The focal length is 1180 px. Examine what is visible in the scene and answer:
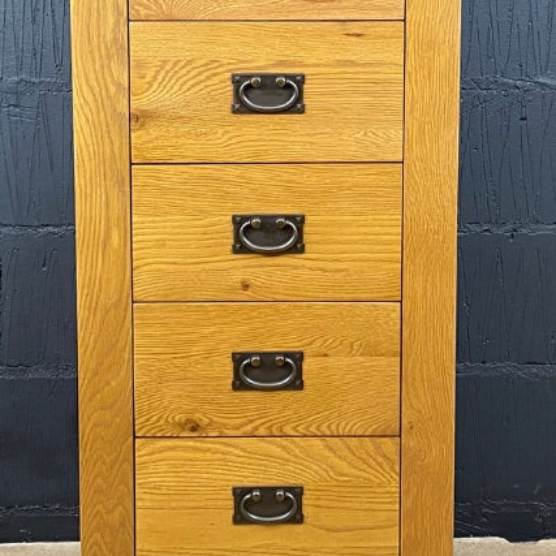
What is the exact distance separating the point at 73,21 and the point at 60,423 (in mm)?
894

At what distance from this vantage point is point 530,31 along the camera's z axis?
2217 mm

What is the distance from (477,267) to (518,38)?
1.45 ft

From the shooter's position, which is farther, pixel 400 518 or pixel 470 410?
pixel 470 410

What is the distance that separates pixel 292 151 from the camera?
5.81 feet

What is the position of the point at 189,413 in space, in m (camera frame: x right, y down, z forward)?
(-0.14, 0.21, 1.84)

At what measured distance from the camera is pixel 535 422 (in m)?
2.34

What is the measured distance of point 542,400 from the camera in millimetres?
2337

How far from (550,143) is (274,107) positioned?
0.73 m

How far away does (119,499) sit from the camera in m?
1.86

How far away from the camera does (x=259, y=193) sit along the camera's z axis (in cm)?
178

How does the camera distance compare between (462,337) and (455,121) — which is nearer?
(455,121)

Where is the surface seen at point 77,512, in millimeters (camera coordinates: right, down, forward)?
(-395, 461, 2348)

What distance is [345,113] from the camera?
5.79 feet

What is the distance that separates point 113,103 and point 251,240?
0.29 meters

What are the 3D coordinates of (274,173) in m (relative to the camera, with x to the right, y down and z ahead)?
(-0.01, -0.16, 1.78)

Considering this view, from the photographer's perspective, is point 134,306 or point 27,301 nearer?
point 134,306

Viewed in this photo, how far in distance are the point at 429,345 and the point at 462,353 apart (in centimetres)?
50

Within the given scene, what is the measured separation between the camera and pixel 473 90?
2227mm

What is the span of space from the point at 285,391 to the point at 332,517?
22cm

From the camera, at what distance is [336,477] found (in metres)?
1.87
